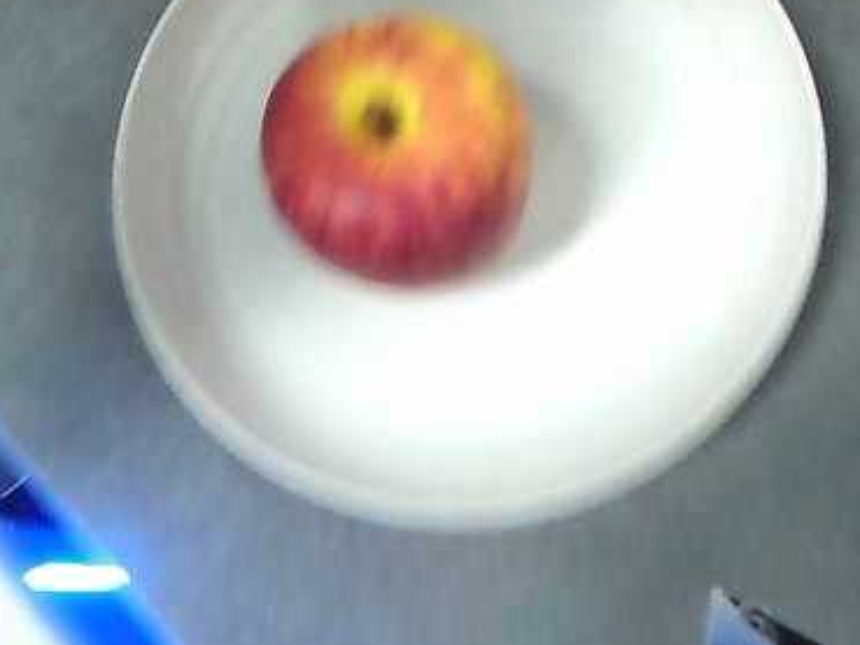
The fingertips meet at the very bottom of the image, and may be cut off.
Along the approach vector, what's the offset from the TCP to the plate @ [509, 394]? around 0.175 m
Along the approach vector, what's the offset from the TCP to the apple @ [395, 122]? around 0.148 m
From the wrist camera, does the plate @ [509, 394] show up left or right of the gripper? right
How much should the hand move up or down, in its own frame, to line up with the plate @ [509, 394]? 0.034 m down
